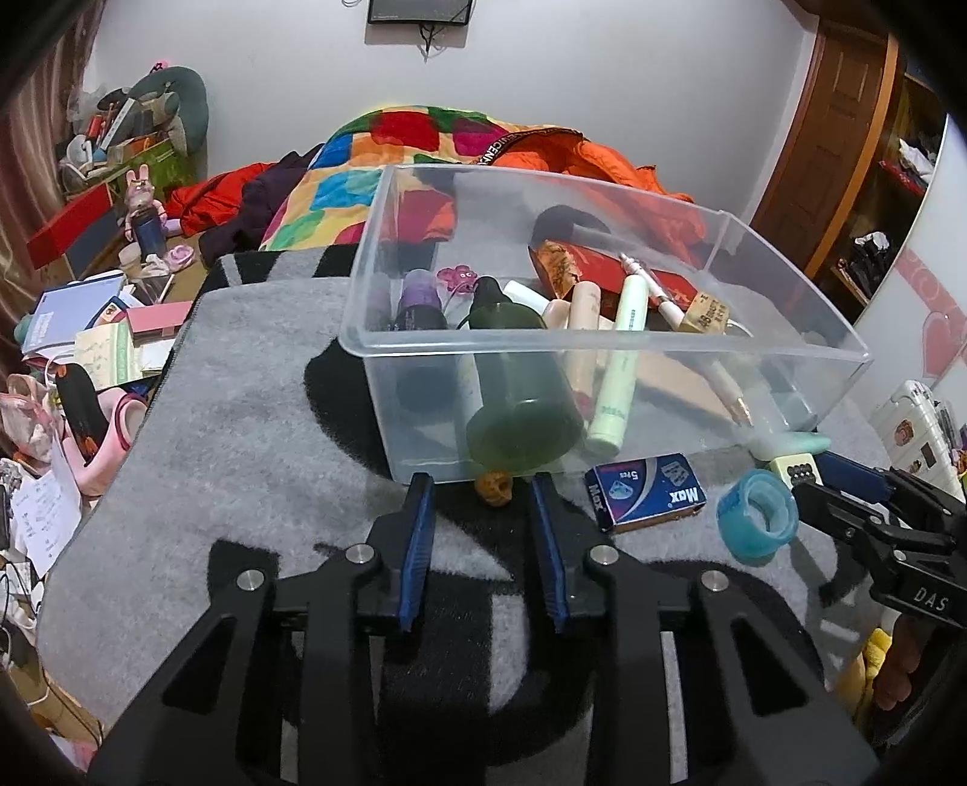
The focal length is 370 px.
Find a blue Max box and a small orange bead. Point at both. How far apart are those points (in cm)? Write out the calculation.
Blue Max box: at (643, 491), depth ≈ 13.1 cm
Small orange bead: at (493, 485), depth ≈ 12.4 cm
Difference across the image ≈ 5.9 cm
Depth difference = 13.1 - 12.4 = 0.7 cm
Total distance = sqrt(difference across the image^2 + depth difference^2) = sqrt(5.9^2 + 0.7^2) = 5.9 cm
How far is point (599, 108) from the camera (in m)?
1.312
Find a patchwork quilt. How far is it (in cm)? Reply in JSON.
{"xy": [393, 151], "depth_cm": 60.7}
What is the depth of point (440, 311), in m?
0.168
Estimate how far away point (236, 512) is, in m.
0.111
